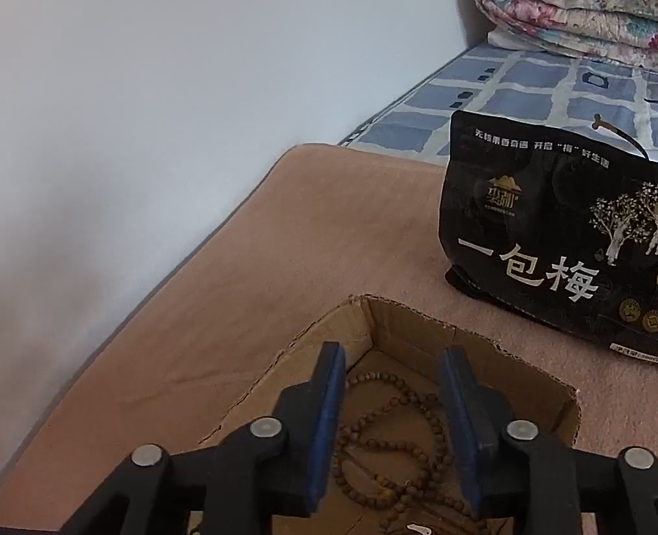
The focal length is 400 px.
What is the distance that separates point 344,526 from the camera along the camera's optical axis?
8.46 inches

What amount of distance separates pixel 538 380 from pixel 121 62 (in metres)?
0.45

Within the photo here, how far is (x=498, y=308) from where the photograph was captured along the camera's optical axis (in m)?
0.31

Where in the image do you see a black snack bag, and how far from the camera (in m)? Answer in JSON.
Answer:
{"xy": [584, 259], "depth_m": 0.231}

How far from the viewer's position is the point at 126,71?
1.109ft

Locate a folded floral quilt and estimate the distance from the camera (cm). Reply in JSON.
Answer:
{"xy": [623, 0], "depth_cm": 54.8}

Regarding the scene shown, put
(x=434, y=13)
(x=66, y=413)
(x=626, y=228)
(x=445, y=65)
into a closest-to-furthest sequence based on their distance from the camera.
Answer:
1. (x=626, y=228)
2. (x=66, y=413)
3. (x=434, y=13)
4. (x=445, y=65)

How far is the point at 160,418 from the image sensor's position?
31.2cm

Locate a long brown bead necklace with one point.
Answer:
[384, 453]

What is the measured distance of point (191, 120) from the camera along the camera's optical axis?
421 millimetres

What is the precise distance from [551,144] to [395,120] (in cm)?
45.2

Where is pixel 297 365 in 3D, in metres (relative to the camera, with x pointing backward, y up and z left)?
(-0.258, -0.064, 0.022)

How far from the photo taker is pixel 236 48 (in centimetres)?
42.9

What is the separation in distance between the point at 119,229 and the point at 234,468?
39.7cm

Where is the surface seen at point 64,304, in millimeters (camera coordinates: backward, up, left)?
(-361, -42, 288)

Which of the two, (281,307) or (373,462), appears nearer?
(373,462)

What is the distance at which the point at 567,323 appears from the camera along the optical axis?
25.5cm

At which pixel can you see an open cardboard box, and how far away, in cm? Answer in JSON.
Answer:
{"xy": [558, 392], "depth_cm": 18.6}

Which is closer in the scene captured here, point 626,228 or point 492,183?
point 626,228

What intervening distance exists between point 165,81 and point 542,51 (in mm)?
845

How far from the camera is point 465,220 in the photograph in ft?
0.93
